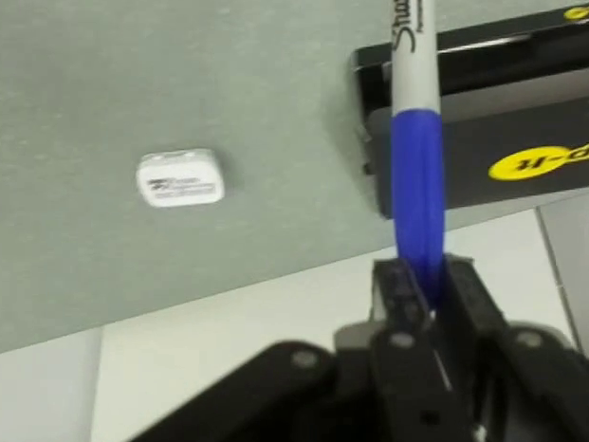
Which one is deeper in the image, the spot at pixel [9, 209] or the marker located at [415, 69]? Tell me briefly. the spot at pixel [9, 209]
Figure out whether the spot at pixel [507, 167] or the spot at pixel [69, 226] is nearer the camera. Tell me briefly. The spot at pixel [507, 167], by the look of it.
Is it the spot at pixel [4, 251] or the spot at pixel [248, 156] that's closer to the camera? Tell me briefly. The closer one is the spot at pixel [248, 156].
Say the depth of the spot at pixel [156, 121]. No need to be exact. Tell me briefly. It's about 47 cm away.
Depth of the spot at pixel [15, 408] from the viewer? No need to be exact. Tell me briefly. 115 cm from the camera.
